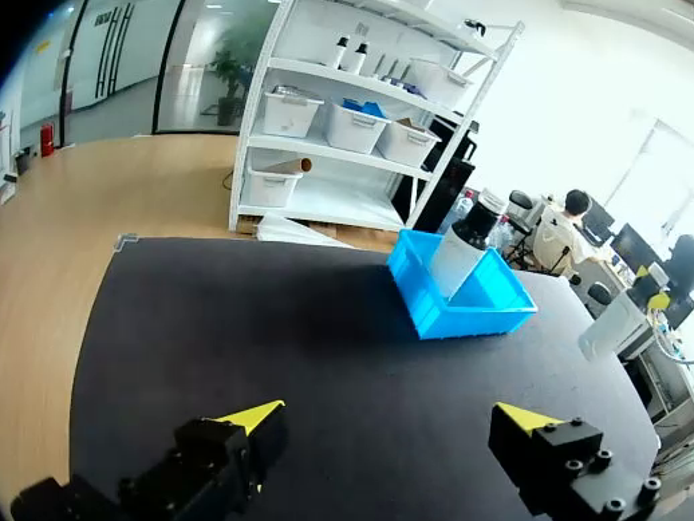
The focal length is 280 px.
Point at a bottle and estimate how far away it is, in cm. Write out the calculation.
Pixel: (462, 247)
Endpoints: (447, 230), (482, 255)
Size in pixels = √((482 − 447)² + (255 − 230)²) = 43 px
Actual size ≈ 6.0 cm
Depth = focal length × actual size ÷ size in pixels = 280 × 6.0 ÷ 43 = 39.1 cm
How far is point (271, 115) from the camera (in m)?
1.049
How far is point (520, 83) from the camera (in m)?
1.515
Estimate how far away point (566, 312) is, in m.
0.688
